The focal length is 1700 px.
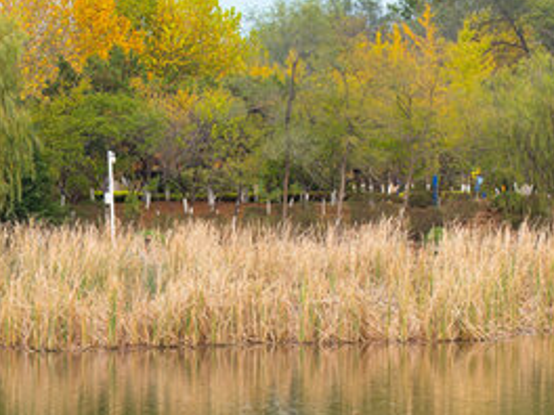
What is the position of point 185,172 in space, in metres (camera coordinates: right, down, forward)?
(-3.08, -1.17, 58.33)

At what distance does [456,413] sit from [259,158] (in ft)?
136

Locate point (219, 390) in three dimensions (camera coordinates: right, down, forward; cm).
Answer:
(-62, 196, 1842)

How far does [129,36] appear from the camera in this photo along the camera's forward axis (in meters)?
67.4

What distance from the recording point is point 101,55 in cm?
6283

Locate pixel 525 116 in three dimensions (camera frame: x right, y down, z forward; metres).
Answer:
(7.09, -2.68, 51.52)

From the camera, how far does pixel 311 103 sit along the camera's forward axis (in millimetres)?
59331

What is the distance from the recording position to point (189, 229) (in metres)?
29.8

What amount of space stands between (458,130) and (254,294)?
117ft

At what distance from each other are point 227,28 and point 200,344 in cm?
5526

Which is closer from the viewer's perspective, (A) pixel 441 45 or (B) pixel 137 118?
(B) pixel 137 118

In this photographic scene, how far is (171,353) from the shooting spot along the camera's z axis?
871 inches

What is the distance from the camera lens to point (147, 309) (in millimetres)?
22490

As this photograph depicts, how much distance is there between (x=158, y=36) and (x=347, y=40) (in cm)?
1023

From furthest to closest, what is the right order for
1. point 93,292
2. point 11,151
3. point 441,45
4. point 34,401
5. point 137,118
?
point 441,45 > point 137,118 > point 11,151 > point 93,292 > point 34,401

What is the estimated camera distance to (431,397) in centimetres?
1814

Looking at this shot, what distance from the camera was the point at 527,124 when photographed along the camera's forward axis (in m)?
51.5

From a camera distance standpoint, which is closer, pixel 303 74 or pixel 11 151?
pixel 11 151

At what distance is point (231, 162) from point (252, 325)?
113 feet

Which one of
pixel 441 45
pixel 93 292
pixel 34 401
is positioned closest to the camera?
pixel 34 401

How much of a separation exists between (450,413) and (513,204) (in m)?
40.3

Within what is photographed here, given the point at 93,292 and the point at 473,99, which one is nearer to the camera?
the point at 93,292

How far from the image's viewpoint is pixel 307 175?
2444 inches
